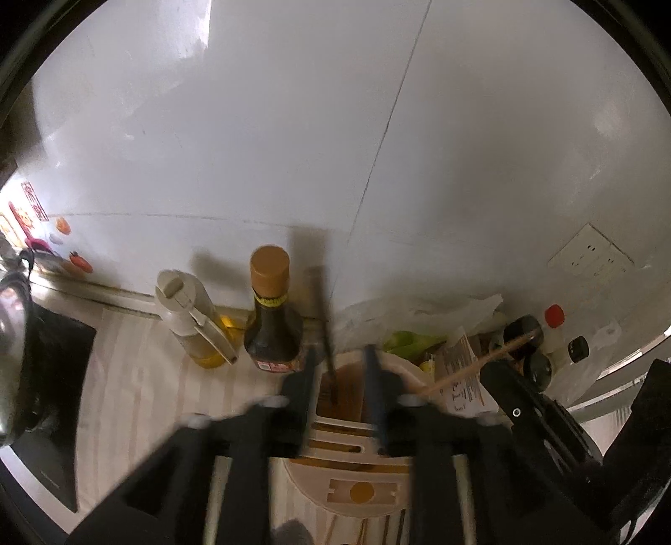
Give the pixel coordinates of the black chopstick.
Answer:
(325,330)

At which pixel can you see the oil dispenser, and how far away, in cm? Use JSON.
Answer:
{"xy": [193, 318], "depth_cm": 23.0}

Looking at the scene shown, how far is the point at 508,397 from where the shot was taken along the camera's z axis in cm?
11.7

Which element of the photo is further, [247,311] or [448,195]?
[247,311]

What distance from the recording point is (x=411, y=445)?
66mm

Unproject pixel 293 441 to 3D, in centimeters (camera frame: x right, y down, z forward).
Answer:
(-1.5, 5.1, 7.3)

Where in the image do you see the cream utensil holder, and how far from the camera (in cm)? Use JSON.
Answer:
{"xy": [360, 481], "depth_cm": 14.9}

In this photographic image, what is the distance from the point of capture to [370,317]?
1.059 ft

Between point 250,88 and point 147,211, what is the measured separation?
16.4cm

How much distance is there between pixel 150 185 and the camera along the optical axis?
174mm

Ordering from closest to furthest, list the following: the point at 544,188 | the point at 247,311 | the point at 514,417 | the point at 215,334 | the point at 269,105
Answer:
the point at 514,417 → the point at 269,105 → the point at 544,188 → the point at 215,334 → the point at 247,311

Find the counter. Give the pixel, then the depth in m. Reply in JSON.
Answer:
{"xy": [139, 377], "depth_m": 0.300}

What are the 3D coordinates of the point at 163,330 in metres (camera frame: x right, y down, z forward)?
(-0.293, 0.073, 0.352)

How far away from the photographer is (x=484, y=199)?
18.8 centimetres

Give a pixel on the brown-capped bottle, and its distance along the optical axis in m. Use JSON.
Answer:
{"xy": [273, 323], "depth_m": 0.246}

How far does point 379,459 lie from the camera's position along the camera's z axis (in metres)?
0.160

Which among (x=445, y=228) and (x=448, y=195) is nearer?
(x=448, y=195)

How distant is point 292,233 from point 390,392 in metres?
0.181

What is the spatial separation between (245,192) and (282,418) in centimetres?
17.7

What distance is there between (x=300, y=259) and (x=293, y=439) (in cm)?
20.7

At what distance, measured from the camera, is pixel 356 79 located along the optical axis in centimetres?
11.9

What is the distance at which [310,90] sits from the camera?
126 mm
